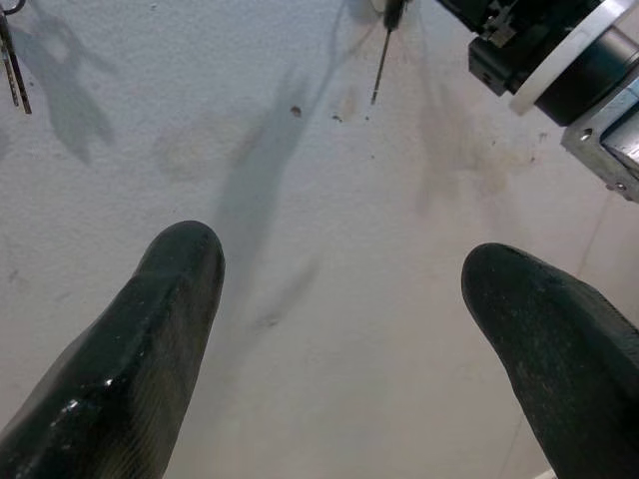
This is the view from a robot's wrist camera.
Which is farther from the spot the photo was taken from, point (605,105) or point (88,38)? Point (88,38) is further away.
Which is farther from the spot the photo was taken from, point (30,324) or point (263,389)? Point (263,389) is further away.
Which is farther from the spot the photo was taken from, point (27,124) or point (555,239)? Point (555,239) is further away.
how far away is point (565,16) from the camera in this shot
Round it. 0.18 m, roughly.
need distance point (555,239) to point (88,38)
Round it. I'd say 0.51 m.
